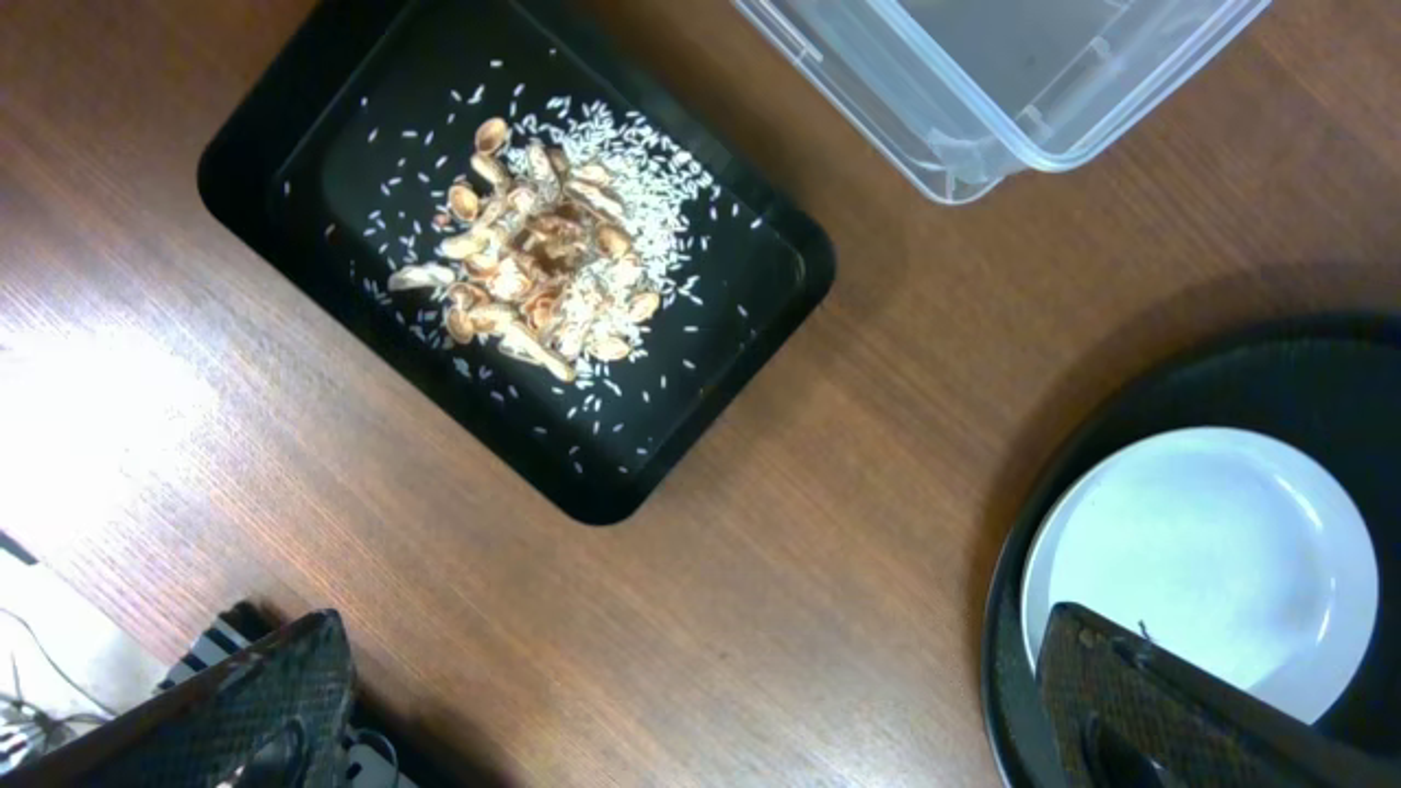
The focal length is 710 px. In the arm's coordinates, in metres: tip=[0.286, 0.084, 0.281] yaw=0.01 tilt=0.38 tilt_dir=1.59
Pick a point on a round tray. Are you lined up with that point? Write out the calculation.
Round tray: pixel (1297, 381)
Spot straight below the gripper: (702, 418)
Gap right in the image ≈ 0.318 m
Gap up in the image ≈ 0.023 m
Image right, in the arm's axes = (cos(yaw), sin(yaw)) = (cos(0.01), sin(0.01)) = (1.000, 0.010)
Image up, in the arm's axes = (-sin(yaw), cos(yaw)) = (-0.010, 1.000)
Move = gap right × image right + gap up × image up = 0.318 × (1.000, 0.010) + 0.023 × (-0.010, 1.000) = (0.318, 0.026) m
Target = tip + move = (0.286, 0.084) + (0.318, 0.026) = (0.604, 0.110) m
Length of the move = √(0.318² + 0.026²) = 0.319 m
Lined up (within 0.02 m)? 0.319 ≥ 0.02, so no
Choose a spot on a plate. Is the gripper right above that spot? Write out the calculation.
Plate: pixel (1205, 539)
Spot straight below the gripper: (702, 418)
Gap right in the image ≈ 0.275 m
Gap up in the image ≈ -0.065 m
Image right, in the arm's axes = (cos(yaw), sin(yaw)) = (cos(0.01), sin(0.01)) = (1.000, 0.010)
Image up, in the arm's axes = (-sin(yaw), cos(yaw)) = (-0.010, 1.000)
Move = gap right × image right + gap up × image up = 0.275 × (1.000, 0.010) + (-0.065) × (-0.010, 1.000) = (0.276, -0.062) m
Target = tip + move = (0.286, 0.084) + (0.276, -0.062) = (0.562, 0.022) m
Length of the move = √(0.276² + (-0.062)²) = 0.283 m
Lined up (within 0.02 m)? 0.283 ≥ 0.02, so no
